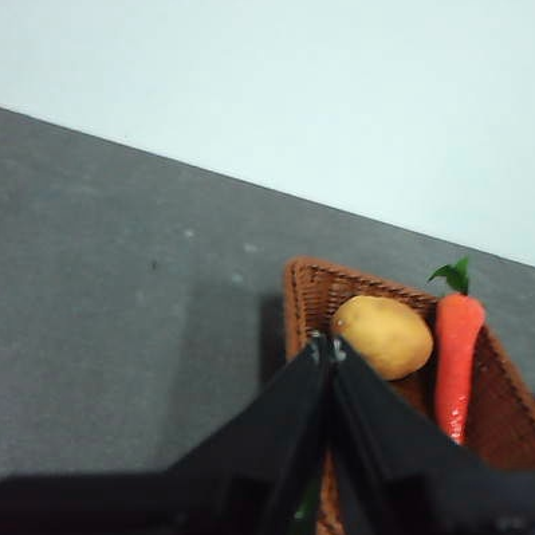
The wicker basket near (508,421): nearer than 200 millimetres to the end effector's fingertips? Nope
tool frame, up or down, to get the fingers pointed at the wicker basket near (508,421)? Down
